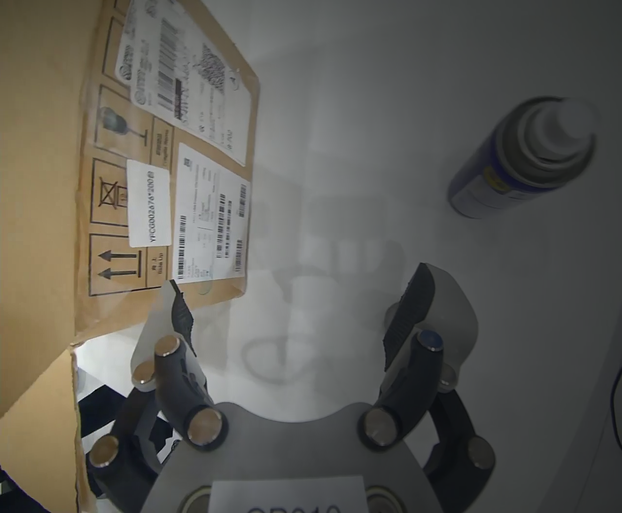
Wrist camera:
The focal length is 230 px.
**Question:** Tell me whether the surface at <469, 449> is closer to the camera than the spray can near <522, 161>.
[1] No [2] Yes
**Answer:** [2] Yes

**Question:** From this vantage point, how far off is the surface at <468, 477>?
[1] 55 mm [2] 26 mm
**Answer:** [1] 55 mm

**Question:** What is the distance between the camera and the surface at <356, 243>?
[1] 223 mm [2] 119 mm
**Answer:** [1] 223 mm

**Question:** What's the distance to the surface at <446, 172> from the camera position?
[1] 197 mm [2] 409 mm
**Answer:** [1] 197 mm

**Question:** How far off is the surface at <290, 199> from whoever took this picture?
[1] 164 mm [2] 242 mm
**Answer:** [2] 242 mm

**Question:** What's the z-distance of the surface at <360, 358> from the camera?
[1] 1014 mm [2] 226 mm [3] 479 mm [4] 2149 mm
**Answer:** [2] 226 mm

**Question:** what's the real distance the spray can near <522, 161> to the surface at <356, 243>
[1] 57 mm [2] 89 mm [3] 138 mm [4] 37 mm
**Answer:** [3] 138 mm

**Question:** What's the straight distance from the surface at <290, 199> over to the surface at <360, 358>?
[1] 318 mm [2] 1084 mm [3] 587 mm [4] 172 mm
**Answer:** [4] 172 mm

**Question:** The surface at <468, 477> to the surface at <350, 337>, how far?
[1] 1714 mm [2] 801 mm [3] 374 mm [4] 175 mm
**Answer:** [4] 175 mm

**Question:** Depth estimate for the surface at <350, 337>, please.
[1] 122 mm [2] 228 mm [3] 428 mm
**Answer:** [2] 228 mm

